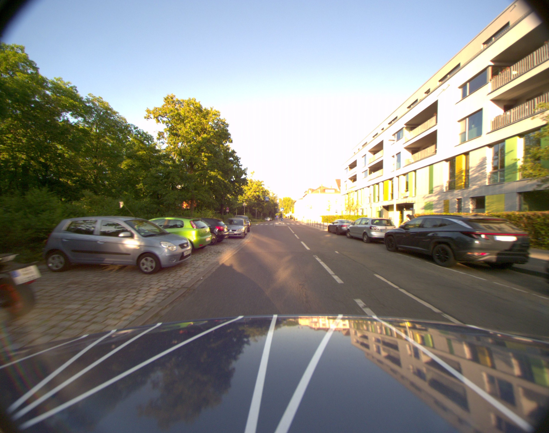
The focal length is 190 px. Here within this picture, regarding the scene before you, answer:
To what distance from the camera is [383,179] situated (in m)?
28.7

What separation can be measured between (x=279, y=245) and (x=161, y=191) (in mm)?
8887

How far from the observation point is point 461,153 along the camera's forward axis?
53.2 ft

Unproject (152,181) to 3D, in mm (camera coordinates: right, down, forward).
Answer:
(-8063, -2432, 12643)

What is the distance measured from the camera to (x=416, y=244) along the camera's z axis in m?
7.03

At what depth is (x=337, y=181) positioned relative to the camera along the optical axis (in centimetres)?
7082

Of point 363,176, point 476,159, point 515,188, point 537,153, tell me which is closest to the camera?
point 537,153

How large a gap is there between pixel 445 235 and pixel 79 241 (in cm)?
1026

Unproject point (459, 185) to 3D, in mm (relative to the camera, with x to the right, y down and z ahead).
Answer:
(15645, -2828, 16407)

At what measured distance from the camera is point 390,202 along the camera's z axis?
87.3ft

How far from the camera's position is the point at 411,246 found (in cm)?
729

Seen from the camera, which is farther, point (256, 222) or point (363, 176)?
point (256, 222)

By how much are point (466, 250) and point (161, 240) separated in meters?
8.61

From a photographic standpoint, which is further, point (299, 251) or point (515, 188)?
point (515, 188)

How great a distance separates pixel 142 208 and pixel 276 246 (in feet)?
27.8

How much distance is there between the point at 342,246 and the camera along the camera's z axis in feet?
31.7

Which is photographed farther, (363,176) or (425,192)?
(363,176)

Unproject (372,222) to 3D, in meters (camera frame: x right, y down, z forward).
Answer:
(5.66, 0.22, 11.26)

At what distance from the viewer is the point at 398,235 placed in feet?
26.3

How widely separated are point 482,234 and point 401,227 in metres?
2.82

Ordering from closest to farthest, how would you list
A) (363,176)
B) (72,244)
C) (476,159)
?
(72,244), (476,159), (363,176)

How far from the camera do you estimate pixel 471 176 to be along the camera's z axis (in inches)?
605

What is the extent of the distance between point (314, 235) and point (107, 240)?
12716mm
